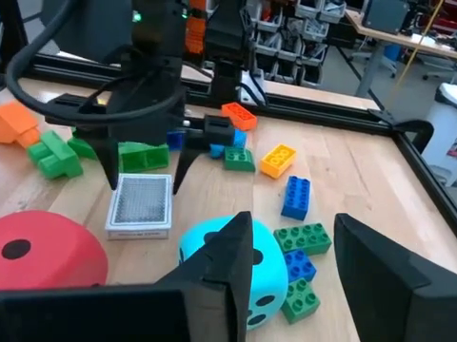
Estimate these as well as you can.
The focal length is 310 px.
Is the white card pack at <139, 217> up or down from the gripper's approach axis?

Down

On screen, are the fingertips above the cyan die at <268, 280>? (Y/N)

Y

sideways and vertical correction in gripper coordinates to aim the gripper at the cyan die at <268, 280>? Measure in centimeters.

0.9 cm to the left; 10.8 cm down

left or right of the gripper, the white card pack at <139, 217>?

Left

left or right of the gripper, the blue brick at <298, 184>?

Right

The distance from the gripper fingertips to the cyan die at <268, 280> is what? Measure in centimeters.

14.7 cm

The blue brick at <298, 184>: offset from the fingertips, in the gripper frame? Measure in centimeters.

3.3 cm to the right; 11.2 cm down; 30.4 cm forward

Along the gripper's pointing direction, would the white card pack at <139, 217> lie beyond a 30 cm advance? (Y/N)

N

